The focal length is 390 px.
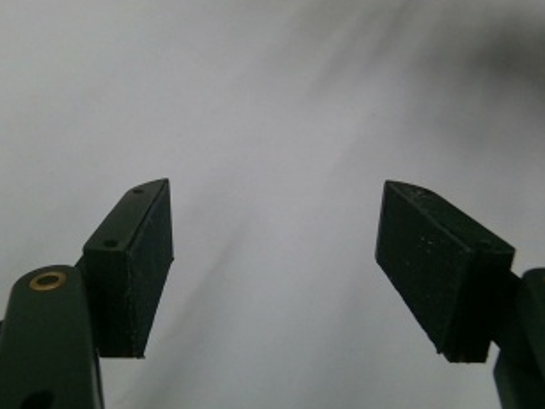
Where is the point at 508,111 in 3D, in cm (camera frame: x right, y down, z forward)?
(14.7, -5.9, 25.4)

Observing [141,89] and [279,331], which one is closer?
[279,331]

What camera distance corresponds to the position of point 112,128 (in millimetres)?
179

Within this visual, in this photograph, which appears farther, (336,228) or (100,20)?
(100,20)

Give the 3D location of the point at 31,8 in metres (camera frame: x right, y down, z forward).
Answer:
(-0.133, -0.108, 0.199)

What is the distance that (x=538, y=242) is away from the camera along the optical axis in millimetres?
213

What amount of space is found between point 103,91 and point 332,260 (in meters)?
0.139

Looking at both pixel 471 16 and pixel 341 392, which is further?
pixel 471 16

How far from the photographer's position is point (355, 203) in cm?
19.5

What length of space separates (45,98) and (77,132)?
0.025 meters

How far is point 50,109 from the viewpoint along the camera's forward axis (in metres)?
0.175

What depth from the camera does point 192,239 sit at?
165 mm

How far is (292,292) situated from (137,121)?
109mm

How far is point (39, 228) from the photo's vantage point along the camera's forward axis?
15.0 cm

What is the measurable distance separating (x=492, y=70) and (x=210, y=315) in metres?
0.246

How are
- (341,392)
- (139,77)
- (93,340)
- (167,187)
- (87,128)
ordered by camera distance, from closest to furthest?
(93,340), (167,187), (341,392), (87,128), (139,77)

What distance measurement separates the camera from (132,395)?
0.134 meters

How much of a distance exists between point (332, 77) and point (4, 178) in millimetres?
180

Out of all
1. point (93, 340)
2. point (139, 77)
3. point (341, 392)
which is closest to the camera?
point (93, 340)

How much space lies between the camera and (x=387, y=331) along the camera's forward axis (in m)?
0.170

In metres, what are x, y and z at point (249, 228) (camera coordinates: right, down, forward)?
(-0.011, 0.011, 0.174)

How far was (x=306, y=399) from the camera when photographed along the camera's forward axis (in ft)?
0.489

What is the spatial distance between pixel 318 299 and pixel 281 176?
61 millimetres
